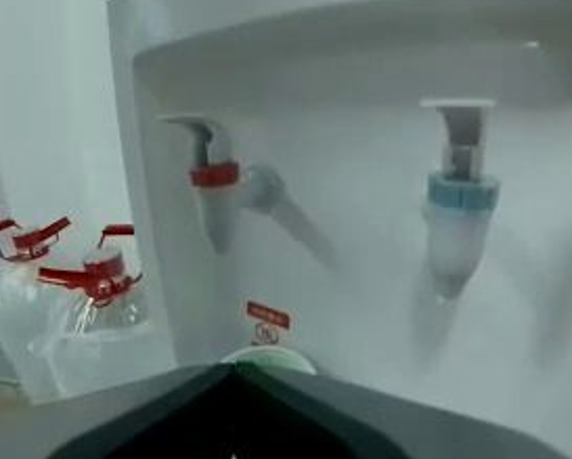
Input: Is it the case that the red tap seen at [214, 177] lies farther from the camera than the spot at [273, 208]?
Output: No.
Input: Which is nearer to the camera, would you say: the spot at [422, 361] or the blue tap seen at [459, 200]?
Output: The blue tap seen at [459, 200].
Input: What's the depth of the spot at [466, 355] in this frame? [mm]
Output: 169 millimetres.
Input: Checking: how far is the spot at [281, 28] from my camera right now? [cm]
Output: 12.9 centimetres.
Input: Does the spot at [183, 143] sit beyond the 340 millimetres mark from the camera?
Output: No.
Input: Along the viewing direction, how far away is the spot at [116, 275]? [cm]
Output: 42.8 centimetres.
